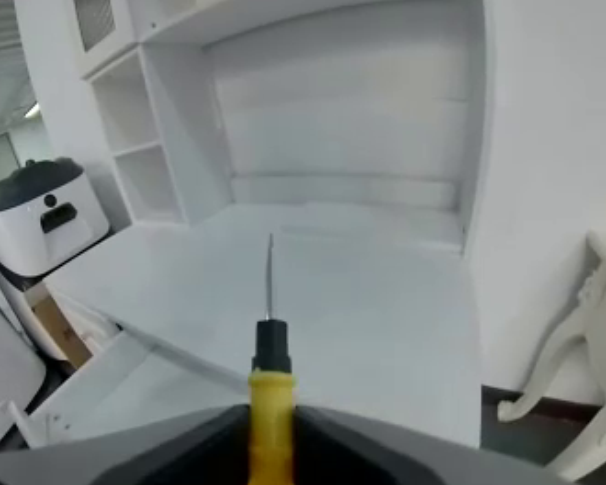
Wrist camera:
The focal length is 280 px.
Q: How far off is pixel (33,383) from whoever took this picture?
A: Pixel (33,383) sits about 91.8 centimeters away.
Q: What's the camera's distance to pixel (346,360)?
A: Maybe 32.5 centimeters.
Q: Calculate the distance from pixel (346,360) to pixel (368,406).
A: Somewhere around 6.8 centimeters.
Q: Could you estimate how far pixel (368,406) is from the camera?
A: The depth is 26.6 centimeters.
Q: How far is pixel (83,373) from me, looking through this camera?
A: That's 37.7 centimeters.
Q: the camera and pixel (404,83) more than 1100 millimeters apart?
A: No.
